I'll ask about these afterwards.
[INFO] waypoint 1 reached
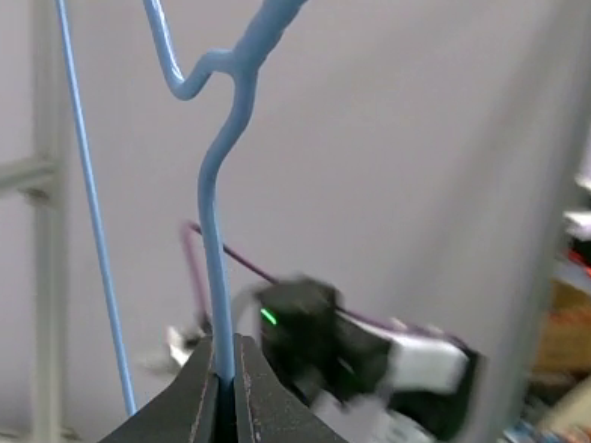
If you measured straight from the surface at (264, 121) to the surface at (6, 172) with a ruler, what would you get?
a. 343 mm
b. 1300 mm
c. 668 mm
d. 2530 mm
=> a
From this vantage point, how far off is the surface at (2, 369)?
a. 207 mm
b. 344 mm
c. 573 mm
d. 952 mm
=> d
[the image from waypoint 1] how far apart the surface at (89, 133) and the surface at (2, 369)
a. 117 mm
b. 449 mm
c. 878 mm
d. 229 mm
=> b
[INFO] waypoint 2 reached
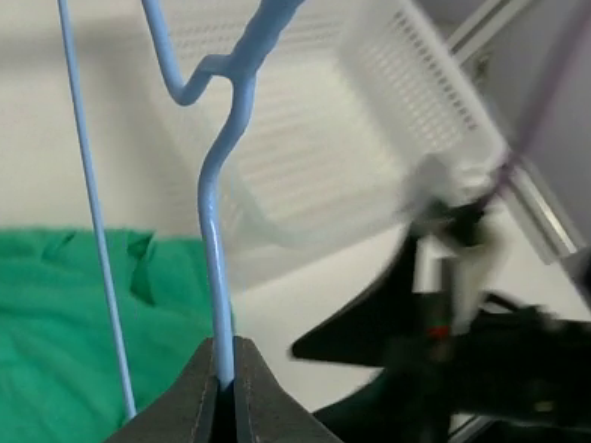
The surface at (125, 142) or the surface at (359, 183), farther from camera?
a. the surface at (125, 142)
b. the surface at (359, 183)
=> b
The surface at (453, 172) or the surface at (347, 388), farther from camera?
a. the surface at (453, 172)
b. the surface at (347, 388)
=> b
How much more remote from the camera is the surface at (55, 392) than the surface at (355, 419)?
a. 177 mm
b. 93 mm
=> b
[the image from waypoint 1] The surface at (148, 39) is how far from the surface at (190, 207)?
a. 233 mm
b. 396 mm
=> a
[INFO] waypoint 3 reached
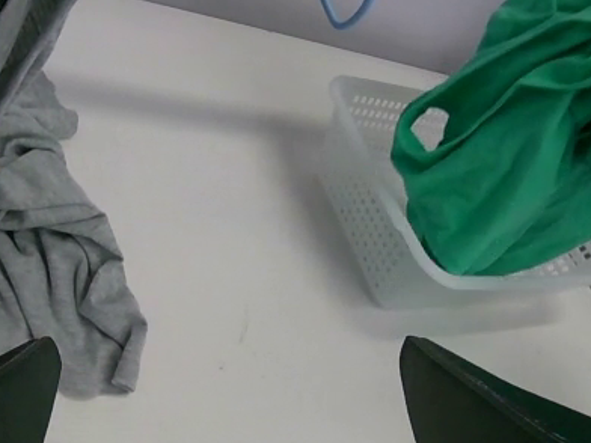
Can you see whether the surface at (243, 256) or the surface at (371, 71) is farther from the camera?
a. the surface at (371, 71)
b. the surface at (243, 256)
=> a
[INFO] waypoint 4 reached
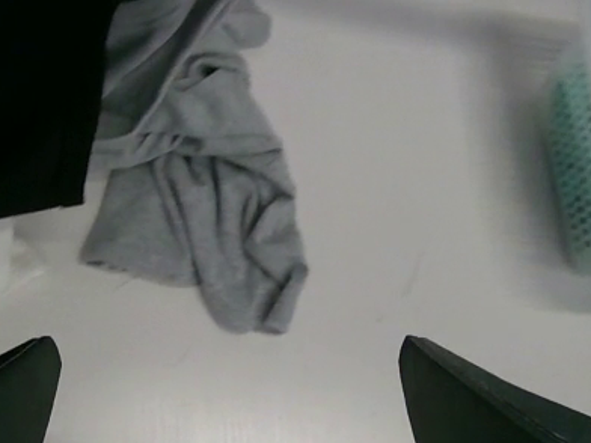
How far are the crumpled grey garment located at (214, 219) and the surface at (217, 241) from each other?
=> 17 mm.
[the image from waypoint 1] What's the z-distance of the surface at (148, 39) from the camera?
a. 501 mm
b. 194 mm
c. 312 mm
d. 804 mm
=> d
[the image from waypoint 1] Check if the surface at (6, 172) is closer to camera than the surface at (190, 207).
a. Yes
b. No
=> a
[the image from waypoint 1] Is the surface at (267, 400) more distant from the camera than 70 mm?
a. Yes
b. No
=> a
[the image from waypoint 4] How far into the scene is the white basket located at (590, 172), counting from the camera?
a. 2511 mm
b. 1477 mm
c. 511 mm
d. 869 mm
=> c
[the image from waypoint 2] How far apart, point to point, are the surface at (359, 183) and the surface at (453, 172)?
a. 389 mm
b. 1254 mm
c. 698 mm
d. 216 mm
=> a
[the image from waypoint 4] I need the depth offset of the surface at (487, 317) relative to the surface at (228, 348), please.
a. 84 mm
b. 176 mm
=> a
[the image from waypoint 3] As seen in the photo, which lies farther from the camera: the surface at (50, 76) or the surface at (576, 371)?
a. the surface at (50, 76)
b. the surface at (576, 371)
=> b
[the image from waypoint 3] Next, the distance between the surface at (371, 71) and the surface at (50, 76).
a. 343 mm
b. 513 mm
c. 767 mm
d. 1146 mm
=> b
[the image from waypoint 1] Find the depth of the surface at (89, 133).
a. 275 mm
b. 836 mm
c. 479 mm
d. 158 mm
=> b
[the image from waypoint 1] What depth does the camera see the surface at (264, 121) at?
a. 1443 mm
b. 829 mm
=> b
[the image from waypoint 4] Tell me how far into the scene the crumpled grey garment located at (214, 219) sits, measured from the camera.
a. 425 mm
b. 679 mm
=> a
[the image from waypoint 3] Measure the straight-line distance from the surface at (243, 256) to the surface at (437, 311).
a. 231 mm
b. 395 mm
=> a
